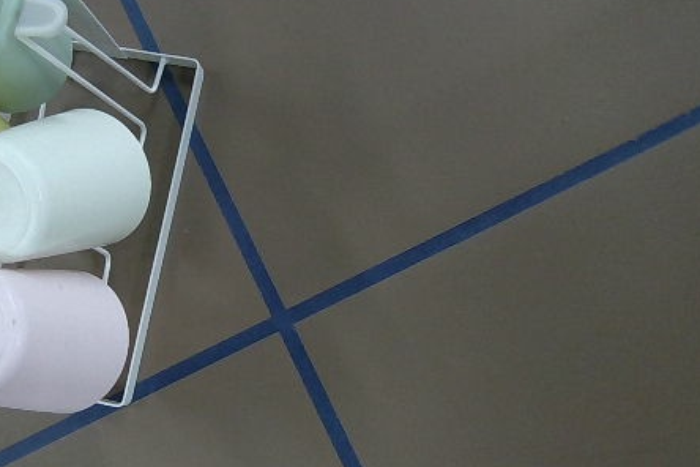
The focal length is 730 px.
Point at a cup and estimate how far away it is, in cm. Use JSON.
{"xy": [22, 339], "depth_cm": 31.1}
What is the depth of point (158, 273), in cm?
47.1
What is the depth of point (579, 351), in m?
0.421
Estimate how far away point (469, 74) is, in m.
0.455
